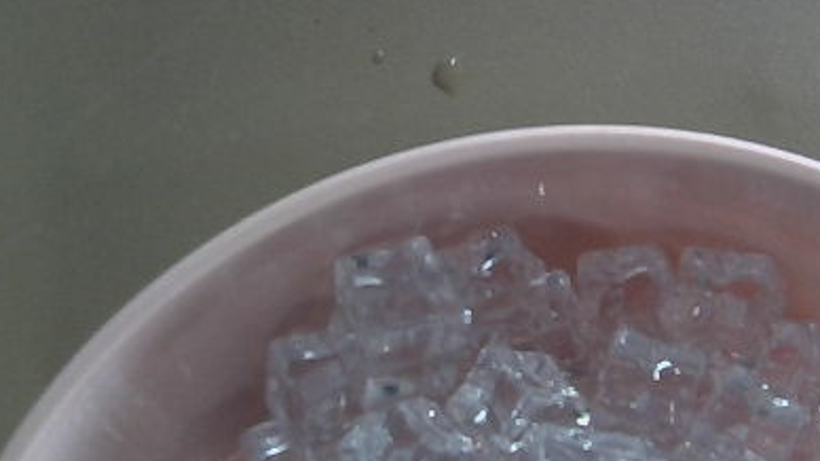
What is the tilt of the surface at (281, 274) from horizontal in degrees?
72

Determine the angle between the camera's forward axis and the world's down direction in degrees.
6

